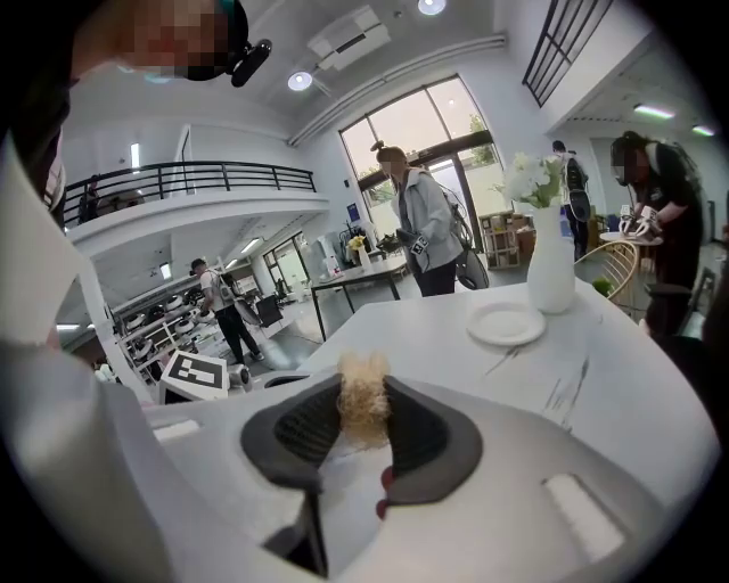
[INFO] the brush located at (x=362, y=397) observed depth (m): 0.09
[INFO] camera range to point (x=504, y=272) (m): 2.28
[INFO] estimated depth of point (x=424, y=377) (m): 0.25
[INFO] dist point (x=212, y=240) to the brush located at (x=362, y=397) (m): 5.09
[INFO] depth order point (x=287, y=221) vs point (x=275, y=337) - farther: point (x=287, y=221)
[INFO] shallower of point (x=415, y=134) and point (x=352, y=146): point (x=415, y=134)
